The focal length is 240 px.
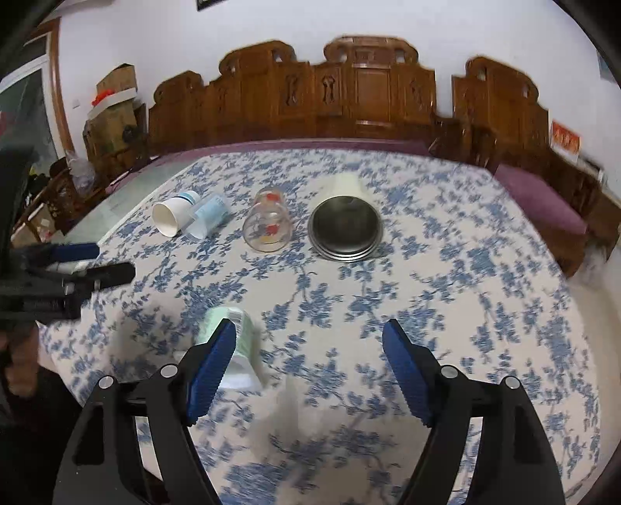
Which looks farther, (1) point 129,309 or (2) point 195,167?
(2) point 195,167

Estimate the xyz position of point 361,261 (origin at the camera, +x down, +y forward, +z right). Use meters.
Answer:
(-0.001, 0.298, 0.066)

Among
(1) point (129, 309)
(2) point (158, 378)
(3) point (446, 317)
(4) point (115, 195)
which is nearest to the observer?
(2) point (158, 378)

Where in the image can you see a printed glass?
(268, 225)

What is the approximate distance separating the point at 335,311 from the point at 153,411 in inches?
8.29

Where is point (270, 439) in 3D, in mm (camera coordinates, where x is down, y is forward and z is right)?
(146, 155, -31)

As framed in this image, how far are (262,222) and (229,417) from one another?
252 mm

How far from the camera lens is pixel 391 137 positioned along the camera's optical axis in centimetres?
110.7

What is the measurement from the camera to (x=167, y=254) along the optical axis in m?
0.35

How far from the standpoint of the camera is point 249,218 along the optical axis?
31.3 cm

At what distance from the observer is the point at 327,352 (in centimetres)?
21.4

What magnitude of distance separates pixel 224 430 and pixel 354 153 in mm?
689

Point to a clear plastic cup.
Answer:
[207,220]

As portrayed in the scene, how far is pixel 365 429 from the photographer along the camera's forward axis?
0.513 ft

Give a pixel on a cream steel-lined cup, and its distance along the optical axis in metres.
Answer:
(345, 225), 0.306 metres

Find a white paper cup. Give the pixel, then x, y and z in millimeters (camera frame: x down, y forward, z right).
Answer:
(172, 218), at (-78, 371, -242)

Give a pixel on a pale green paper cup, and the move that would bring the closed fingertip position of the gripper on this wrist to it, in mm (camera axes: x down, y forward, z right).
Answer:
(244,335), offset (25, 61, -56)

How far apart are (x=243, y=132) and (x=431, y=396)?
1.59 metres

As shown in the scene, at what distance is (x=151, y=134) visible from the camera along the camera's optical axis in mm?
1485

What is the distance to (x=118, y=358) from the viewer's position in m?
0.21

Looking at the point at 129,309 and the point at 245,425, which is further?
the point at 129,309

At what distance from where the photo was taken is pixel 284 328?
0.783ft
